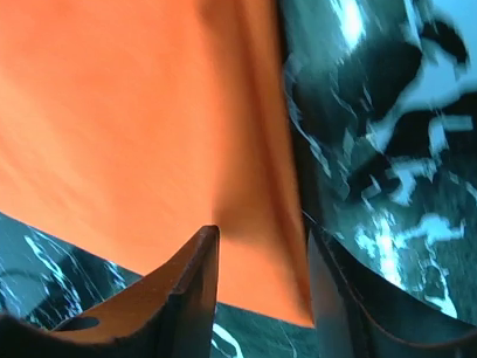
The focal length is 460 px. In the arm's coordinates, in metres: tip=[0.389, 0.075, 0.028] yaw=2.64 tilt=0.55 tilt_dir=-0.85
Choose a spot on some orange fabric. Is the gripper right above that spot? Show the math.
Orange fabric: pixel (84, 53)
Going straight down, the gripper lands at: (274, 219)
Error right in the picture ≈ -0.068 m
Error up in the picture ≈ 0.046 m
Picture right, in the arm's axes = (cos(yaw), sin(yaw)) = (cos(2.64), sin(2.64)) = (-0.877, 0.481)
Picture up, in the arm's axes = (-sin(yaw), cos(yaw)) = (-0.481, -0.877)
Move = error right × picture right + error up × picture up = -0.068 × (-0.877, 0.481) + 0.046 × (-0.481, -0.877) = (0.038, -0.073) m
Target = tip + move = (0.389, 0.075) + (0.038, -0.073) = (0.427, 0.002) m
Length of the move = √(0.038² + (-0.073)²) = 0.082 m
Lined up (within 0.02 m)? 0.082 ≥ 0.02, so no
